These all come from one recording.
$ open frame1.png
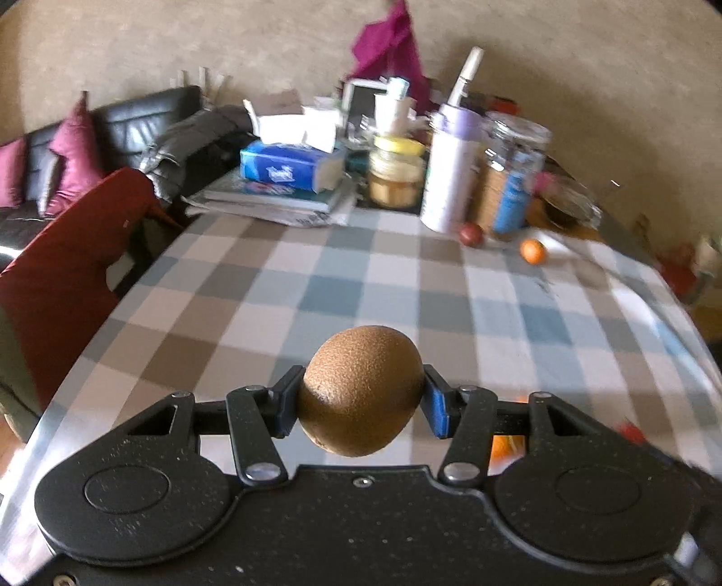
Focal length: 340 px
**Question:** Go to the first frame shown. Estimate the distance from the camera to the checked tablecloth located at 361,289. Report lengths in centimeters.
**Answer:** 39.4

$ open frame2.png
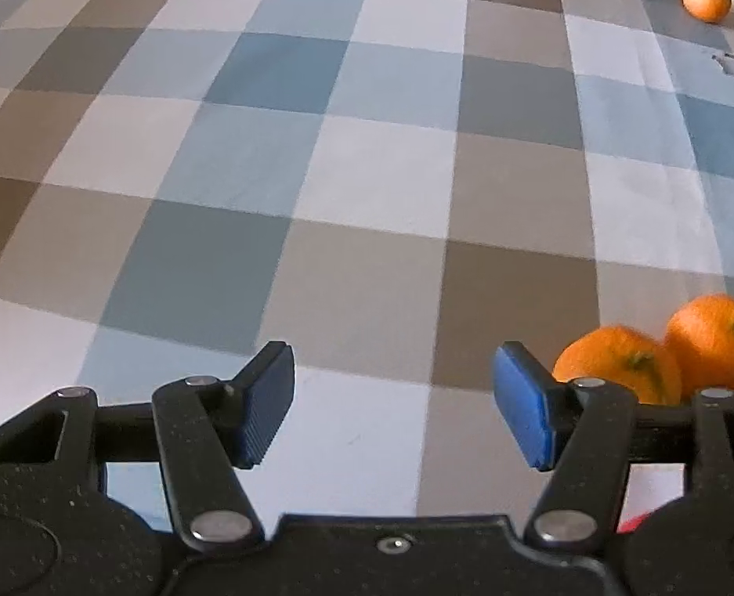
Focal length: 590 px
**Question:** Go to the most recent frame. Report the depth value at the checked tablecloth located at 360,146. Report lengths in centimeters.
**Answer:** 26.3

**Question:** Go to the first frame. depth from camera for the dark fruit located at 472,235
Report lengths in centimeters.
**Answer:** 46.5

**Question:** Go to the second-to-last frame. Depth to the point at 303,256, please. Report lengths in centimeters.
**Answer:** 43.6

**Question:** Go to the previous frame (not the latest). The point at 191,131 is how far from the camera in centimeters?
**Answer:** 67.6

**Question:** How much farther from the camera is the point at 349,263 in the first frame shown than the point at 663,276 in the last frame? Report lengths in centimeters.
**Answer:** 20.2

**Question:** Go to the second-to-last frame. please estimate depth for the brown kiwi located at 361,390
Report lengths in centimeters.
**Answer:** 11.7

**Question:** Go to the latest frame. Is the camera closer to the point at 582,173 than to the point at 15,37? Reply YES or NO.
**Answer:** YES.

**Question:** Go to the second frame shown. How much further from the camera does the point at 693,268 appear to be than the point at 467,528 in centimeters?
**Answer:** 16.7

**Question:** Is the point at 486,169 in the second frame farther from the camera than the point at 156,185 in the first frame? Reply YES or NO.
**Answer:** NO.

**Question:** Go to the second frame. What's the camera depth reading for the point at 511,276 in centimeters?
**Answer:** 22.9

